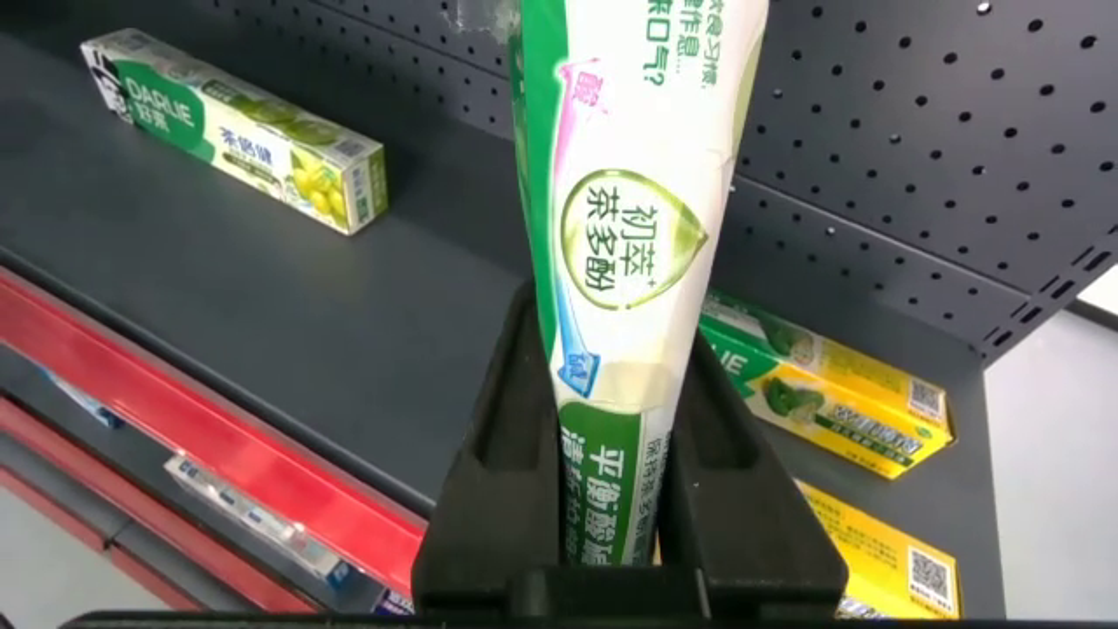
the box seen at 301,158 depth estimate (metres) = 0.350
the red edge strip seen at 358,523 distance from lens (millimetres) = 271
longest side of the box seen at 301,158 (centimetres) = 24.0
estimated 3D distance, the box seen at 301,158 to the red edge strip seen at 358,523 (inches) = 8.7
